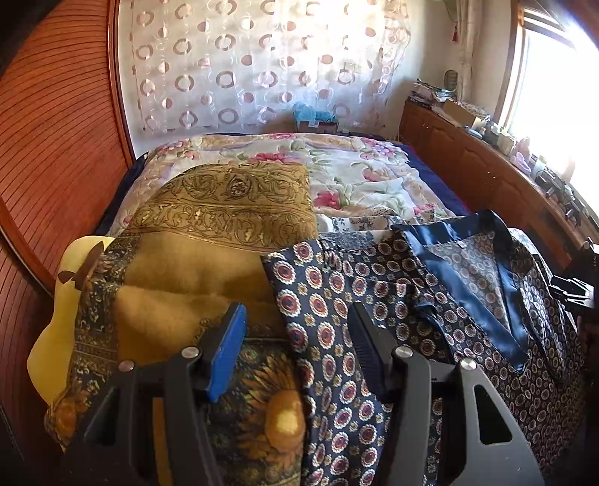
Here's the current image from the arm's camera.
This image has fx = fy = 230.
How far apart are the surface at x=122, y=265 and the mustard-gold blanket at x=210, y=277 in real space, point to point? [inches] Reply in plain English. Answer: I get 2.4 in.
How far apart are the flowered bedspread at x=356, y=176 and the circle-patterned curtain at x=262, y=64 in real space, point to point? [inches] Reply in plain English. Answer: I get 47.9 in.
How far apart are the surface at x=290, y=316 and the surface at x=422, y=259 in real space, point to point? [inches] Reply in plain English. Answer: I get 6.9 in.
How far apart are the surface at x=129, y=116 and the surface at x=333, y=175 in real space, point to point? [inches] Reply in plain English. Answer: I get 68.6 in.
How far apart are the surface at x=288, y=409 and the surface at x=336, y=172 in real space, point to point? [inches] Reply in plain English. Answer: I get 36.3 in.
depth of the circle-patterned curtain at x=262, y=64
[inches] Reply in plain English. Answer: I'd say 49.9 in.
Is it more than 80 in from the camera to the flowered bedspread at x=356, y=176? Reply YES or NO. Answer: NO
